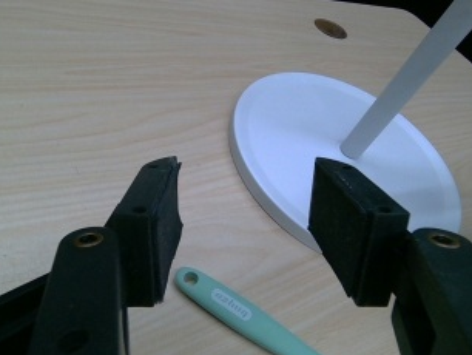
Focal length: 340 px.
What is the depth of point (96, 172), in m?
0.218
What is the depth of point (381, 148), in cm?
30.4
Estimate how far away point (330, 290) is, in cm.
21.3
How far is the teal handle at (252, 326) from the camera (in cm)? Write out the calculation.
Real size: about 1.6 cm
Edge pixels: (245, 337), (263, 312)
Size in pixels = sqrt((263 - 245)^2 + (337 - 312)^2) = 31 px
Distance = focal length * real size / size in pixels = 340 * 1.6 / 31 = 17.5 cm
